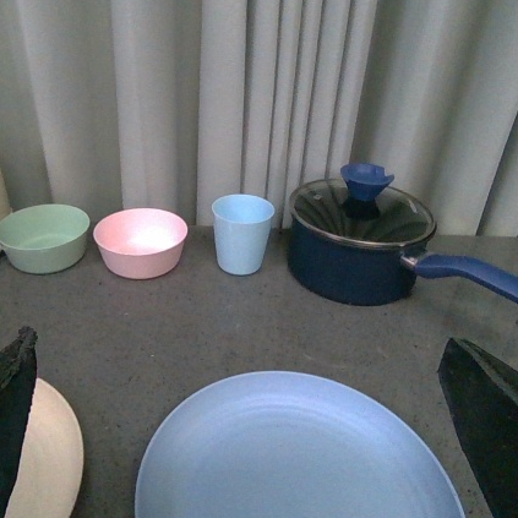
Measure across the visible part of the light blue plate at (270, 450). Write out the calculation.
True size ~ 21.0 cm
Edges: (147, 450), (429, 450)
Size in the image = 429 - 147 = 282 px
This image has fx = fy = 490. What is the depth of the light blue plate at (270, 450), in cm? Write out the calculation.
Distance from the camera = focal length * true size / size in the image = 490 * 21.0 / 282 = 36.5 cm
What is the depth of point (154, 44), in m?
0.579
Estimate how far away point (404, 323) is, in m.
0.530
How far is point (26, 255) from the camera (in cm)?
57.8
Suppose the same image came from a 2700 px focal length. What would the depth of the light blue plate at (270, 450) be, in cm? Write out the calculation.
Distance from the camera = focal length * true size / size in the image = 2700 * 21.0 / 282 = 201.1 cm
